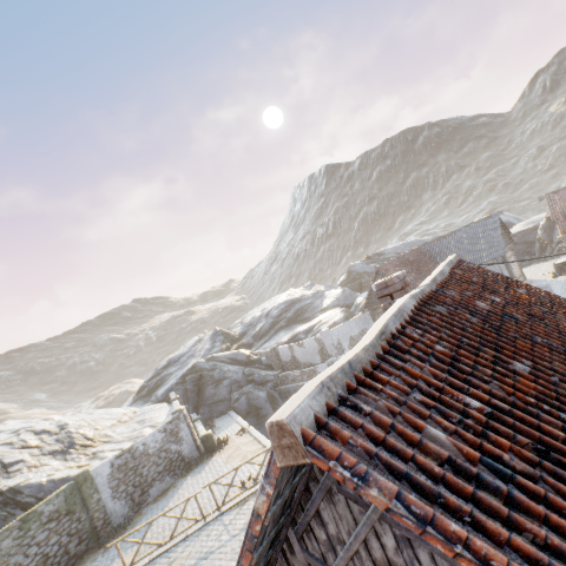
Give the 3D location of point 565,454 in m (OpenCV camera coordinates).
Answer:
(2.37, 1.44, 3.02)

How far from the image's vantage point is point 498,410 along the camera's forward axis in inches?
134

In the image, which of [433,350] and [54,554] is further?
[54,554]

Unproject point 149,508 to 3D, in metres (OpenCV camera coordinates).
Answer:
(-6.41, 11.00, 19.41)

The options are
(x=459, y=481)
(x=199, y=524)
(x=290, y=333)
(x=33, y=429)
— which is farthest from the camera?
(x=290, y=333)

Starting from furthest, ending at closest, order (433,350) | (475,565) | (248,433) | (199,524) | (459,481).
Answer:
1. (248,433)
2. (199,524)
3. (433,350)
4. (459,481)
5. (475,565)

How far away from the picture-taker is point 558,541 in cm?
220

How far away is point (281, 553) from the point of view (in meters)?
3.84

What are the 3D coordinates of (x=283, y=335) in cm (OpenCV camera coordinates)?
(27, 551, 4011)

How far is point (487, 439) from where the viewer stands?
9.81 feet

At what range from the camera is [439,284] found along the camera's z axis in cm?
653

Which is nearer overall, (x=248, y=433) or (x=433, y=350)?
(x=433, y=350)

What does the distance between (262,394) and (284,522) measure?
28276 mm

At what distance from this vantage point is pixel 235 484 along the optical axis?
1749cm

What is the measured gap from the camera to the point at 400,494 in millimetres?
2285

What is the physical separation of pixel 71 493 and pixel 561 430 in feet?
67.2

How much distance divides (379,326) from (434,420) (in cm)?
143

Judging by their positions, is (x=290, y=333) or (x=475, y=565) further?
(x=290, y=333)

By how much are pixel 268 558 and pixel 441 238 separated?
32365mm

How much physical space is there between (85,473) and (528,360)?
20055 mm

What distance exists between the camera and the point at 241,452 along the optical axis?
2115cm

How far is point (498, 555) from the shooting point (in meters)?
2.04

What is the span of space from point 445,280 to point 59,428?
29.6 meters
